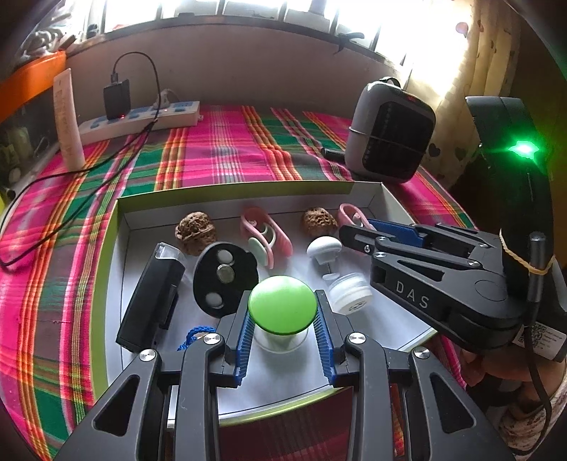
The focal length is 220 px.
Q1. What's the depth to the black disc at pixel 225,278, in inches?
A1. 4.7 inches.

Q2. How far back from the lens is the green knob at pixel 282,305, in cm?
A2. 9.9 centimeters.

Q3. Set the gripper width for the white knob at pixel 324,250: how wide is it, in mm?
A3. 20 millimeters.

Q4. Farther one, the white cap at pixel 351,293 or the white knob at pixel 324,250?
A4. The white knob.

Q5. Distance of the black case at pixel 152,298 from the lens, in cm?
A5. 9.6 centimeters.

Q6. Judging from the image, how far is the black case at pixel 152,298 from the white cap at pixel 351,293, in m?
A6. 0.111 meters.

